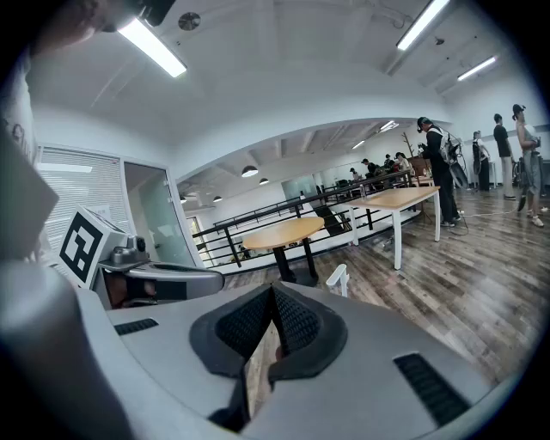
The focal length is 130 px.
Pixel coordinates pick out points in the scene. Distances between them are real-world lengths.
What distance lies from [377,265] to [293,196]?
22.819 ft

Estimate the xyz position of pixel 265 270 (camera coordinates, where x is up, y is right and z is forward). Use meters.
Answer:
(-0.948, -0.156, 2.220)

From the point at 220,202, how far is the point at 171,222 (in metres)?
5.86

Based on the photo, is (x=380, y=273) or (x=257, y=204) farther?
(x=257, y=204)

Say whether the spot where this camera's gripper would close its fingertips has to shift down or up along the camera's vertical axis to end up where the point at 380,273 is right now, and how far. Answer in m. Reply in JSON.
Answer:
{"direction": "down", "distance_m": 0.591}

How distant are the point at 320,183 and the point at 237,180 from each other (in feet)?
16.82

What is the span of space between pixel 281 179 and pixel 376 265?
6713mm

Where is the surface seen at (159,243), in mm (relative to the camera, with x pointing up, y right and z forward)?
(-427, -1843, 1678)

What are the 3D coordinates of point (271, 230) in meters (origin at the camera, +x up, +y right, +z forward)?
(-0.174, -0.024, 1.658)

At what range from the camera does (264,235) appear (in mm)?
1550

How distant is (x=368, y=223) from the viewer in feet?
6.94

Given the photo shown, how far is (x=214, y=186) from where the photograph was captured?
22.559ft

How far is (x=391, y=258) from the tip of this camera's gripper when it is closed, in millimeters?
2001

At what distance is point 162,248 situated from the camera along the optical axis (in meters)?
1.71

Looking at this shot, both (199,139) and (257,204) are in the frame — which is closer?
(199,139)

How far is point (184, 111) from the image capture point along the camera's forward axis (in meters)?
1.87

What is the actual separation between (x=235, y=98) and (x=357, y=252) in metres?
3.42

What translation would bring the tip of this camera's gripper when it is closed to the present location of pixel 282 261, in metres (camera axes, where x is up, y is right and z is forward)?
(-0.440, 0.100, 1.287)

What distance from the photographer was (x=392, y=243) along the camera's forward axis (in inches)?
61.83

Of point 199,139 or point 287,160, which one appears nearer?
point 199,139

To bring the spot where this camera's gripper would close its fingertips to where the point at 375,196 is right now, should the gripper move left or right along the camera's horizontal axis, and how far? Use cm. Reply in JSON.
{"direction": "right", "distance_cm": 157.7}

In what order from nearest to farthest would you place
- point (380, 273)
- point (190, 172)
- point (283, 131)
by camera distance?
point (380, 273)
point (283, 131)
point (190, 172)

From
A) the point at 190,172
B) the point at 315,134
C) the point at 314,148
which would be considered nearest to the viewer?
the point at 190,172

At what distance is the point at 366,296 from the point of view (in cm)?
97.7

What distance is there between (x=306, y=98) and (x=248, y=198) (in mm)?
6155

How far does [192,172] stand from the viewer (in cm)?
219.2

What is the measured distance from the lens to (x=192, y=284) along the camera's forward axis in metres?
0.11
